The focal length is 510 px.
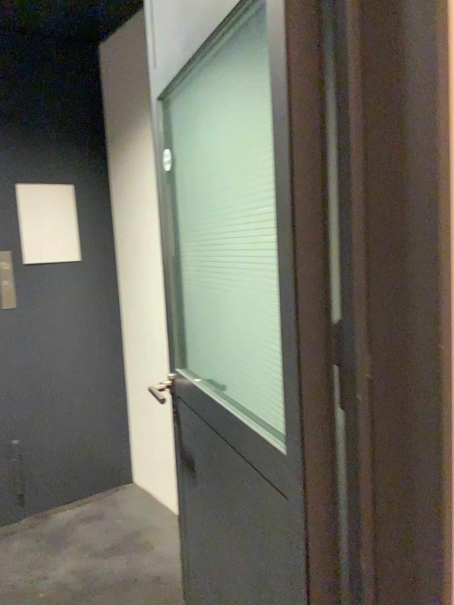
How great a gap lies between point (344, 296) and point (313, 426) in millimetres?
228

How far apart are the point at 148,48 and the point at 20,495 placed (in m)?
2.41

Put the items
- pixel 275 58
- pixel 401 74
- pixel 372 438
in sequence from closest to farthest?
pixel 401 74 < pixel 372 438 < pixel 275 58

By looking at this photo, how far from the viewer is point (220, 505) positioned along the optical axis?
1.22 metres

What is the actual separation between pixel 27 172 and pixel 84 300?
763 mm

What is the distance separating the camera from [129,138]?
8.28 ft

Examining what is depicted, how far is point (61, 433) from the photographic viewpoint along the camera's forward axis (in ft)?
9.53

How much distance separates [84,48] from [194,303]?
2.18 metres

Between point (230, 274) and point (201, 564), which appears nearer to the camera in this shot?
point (230, 274)

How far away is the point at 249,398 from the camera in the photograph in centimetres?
105

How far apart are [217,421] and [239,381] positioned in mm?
164

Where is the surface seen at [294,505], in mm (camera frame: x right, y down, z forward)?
(116, 352, 879)

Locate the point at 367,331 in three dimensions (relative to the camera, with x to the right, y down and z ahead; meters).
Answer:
(0.21, 0.04, 0.74)

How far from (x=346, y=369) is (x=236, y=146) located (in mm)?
481

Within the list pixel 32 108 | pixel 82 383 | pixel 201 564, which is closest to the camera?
pixel 201 564

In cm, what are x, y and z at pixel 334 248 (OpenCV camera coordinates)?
(16, -8, 77)

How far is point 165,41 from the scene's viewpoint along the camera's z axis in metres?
1.30

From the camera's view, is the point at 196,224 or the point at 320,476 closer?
the point at 320,476

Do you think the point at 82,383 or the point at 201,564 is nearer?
the point at 201,564

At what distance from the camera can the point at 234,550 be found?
116 centimetres

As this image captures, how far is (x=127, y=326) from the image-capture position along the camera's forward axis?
9.68 ft

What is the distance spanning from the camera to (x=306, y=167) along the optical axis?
2.65ft

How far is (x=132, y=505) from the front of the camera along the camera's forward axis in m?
2.84
